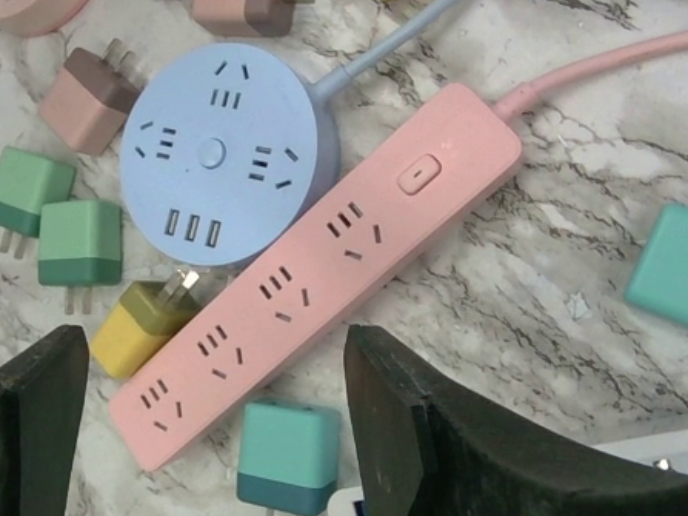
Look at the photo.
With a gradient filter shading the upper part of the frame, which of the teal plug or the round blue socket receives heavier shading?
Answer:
the round blue socket
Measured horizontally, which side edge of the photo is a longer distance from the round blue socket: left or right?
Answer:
right
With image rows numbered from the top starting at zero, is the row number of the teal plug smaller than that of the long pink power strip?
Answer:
no
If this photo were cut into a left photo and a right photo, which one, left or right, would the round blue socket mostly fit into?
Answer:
left
